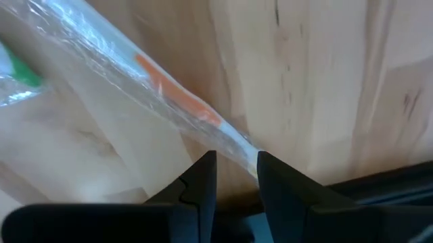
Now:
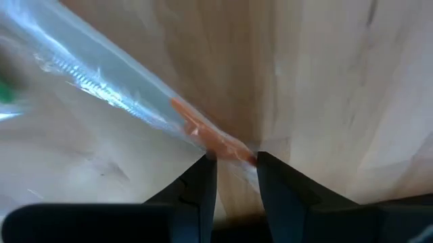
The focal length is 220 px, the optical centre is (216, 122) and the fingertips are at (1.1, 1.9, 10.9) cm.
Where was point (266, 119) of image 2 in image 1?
[222, 97]
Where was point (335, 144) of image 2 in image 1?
[284, 120]
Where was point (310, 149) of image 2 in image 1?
[265, 125]
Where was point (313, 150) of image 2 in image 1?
[267, 126]
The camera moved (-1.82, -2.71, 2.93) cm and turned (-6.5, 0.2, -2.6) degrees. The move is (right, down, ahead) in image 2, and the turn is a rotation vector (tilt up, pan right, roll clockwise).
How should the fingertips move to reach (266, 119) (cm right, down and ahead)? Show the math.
Match in image 1: (222, 97)
Lens distortion: small
With the camera's turn undone = (222, 97) rotated by (6.5, -0.2, 2.6) degrees = (223, 72)
Disparity in y = 72 − 119 = -47 px
Pixels from centre = 72 − 122 = -50 px
Depth = (focal length × move down − pixels from centre × move ahead) ÷ disparity = (220 × (-2.71) − (-50) × 2.93) ÷ (-47) = (-596.2 − (-146.5)) ÷ (-47) = -449.7 ÷ (-47) = 9.6 cm
Right of the camera = (x − centre x) × depth ÷ focal length = (266 − 216) × 9.6 ÷ 220 = 2.2 cm
Down from the camera = (y − centre y) × depth ÷ focal length = (119 − 122) × 9.6 ÷ 220 = -0.1 cm
From the fingertips = (right, down, depth) − fingertips = (2.2, -0.1, 9.6) − (1.1, 1.9, 10.9) = (1.1, -2.0, -1.3) cm
Would closing now pinch that exact spot? no
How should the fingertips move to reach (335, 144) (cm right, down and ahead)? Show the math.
Match in image 1: (284, 120)
Lens distortion: small
With the camera's turn undone = (284, 120) rotated by (6.5, -0.2, 2.6) degrees = (284, 98)
Disparity in x = 284 − 335 = -51 px
Pixels from centre = 284 − 216 = 68 px
Depth = (focal length × move right − pixels from centre × move ahead) ÷ disparity = (220 × (-1.82) − 68 × 2.93) ÷ (-51) = (-400.4 − 199.24) ÷ (-51) = -599.64 ÷ (-51) = 11.8 cm
Right of the camera = (x − centre x) × depth ÷ focal length = (335 − 216) × 11.8 ÷ 220 = 6.4 cm
Down from the camera = (y − centre y) × depth ÷ focal length = (144 − 122) × 11.8 ÷ 220 = 1.2 cm
From the fingertips = (right, down, depth) − fingertips = (6.4, 1.2, 11.8) − (1.1, 1.9, 10.9) = (5.3, -0.7, 0.9) cm
Would closing now pinch that exact spot? no
